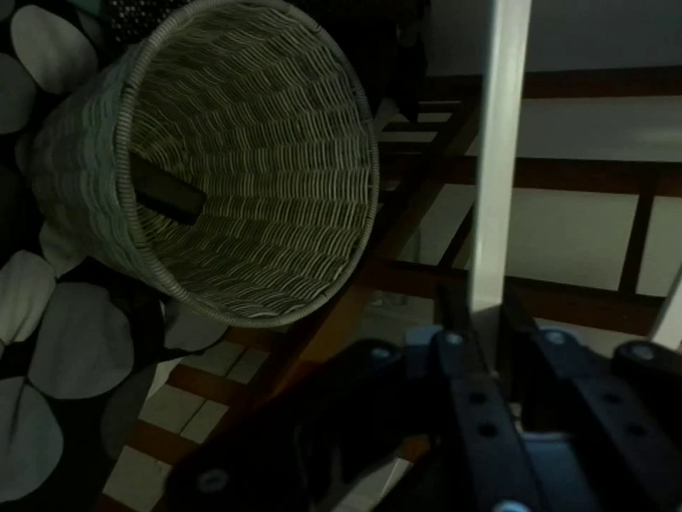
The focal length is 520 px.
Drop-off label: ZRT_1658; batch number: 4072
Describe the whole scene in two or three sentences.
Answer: A woven basket lies tipped on its side with its open end facing the camera, and a dark block-shaped object is inside it. Black fabric with large pale round spots is on the left, and reddish-brown bars with pale areas between them are behind. Dark gripper parts and a pale metal bar fill much of the lower right of this dim view.
Pixel [327, 56] is how far from the camera, in cm? Return JSON.
Answer: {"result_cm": 50.2}
Find the distance between the dark block at pixel [166, 192] and the camera. I need it in cm. Return JSON.
Answer: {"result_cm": 61.4}
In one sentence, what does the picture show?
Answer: It shows a dim close view of a woven basket on its side with a dark object in it, next to spotted fabric and part of a black mechanical gripper.
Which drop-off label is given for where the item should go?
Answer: The drop-off label is ZRT_1658.
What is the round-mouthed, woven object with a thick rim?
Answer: A basket
